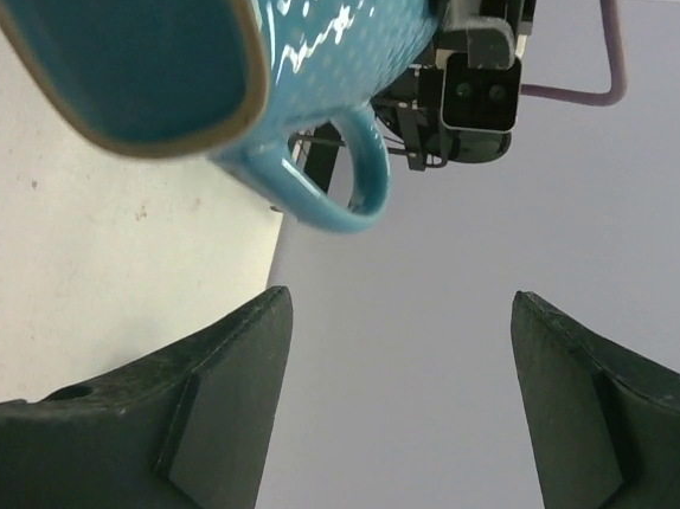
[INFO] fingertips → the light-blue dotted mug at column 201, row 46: 0.088 m.
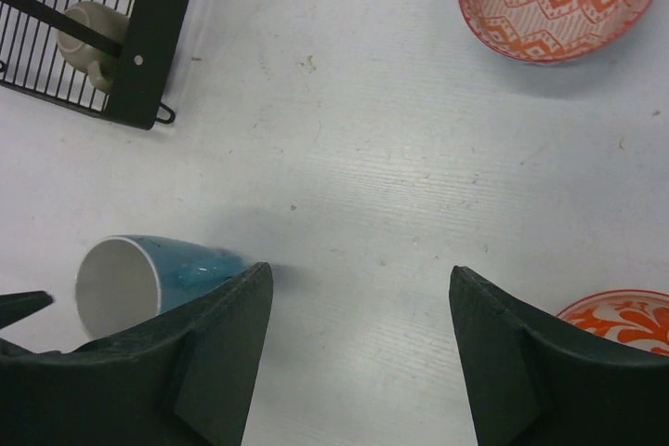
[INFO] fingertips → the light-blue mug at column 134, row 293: 0.261 m.
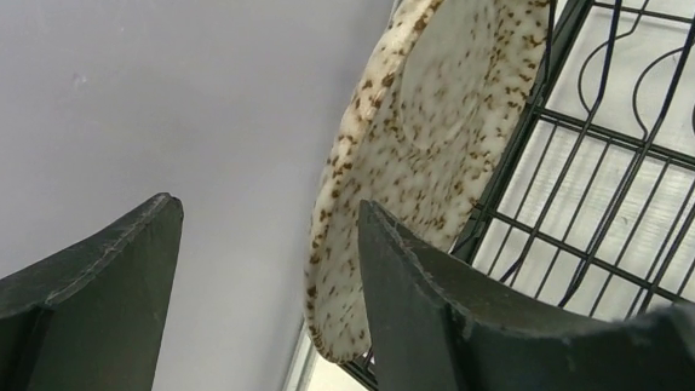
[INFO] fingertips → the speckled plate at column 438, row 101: 0.082 m.
